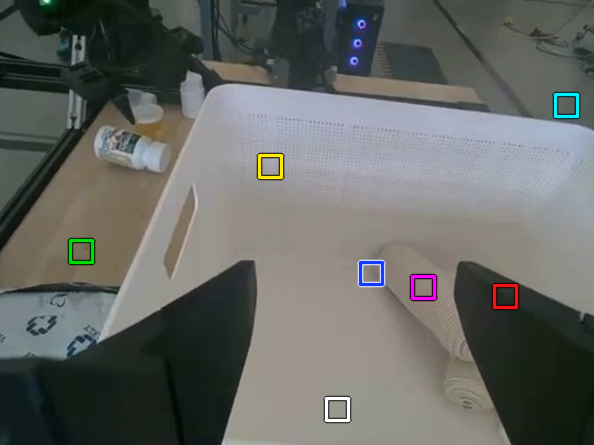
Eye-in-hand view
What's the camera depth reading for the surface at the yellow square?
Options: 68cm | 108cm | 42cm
42cm
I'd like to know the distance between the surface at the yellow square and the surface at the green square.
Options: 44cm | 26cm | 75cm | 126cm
26cm
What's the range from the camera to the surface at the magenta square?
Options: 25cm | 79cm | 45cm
45cm
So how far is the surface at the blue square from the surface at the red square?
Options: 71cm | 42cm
42cm
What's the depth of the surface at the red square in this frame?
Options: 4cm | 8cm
8cm
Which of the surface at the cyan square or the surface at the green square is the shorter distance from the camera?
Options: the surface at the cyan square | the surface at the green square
the surface at the green square
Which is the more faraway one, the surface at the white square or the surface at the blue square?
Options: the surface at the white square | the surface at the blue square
the surface at the blue square
